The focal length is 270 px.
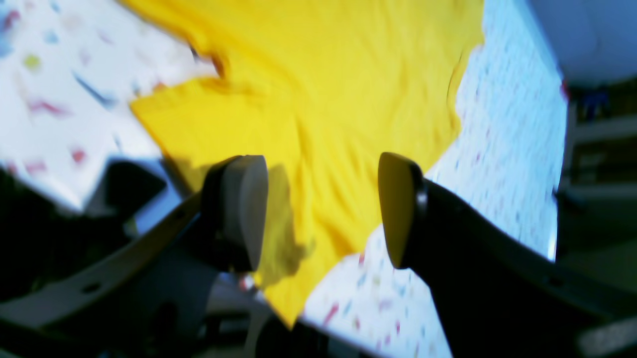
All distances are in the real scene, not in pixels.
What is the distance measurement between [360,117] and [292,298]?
0.187m

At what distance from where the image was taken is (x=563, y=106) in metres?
0.694

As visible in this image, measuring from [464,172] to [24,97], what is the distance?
0.451m

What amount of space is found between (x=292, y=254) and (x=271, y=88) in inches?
5.60

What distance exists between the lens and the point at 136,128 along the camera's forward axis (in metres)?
0.179

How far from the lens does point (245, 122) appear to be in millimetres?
218

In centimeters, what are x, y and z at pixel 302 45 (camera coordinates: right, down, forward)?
(-1.6, -12.7, 25.7)

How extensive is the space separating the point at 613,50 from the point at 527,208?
1.532ft

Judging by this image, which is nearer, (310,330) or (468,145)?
(310,330)

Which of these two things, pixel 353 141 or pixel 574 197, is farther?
pixel 574 197

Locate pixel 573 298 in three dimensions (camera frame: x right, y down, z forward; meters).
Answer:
(0.043, 0.020, 0.046)

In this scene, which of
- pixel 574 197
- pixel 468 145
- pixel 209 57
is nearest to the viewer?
pixel 209 57

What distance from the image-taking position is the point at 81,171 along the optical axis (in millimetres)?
161

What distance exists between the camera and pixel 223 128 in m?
0.208

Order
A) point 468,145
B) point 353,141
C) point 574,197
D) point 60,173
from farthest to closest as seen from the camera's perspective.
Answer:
1. point 574,197
2. point 468,145
3. point 353,141
4. point 60,173

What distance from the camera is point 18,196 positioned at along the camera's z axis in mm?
146

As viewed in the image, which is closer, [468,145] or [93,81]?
[93,81]

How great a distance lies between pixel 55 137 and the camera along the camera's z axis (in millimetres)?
156

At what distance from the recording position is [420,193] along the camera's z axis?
0.082m

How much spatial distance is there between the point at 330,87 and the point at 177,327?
0.242 metres

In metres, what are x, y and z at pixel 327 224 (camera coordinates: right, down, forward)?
(0.007, 0.041, 0.251)

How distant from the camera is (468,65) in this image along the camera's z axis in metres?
0.427

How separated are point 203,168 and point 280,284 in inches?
4.32
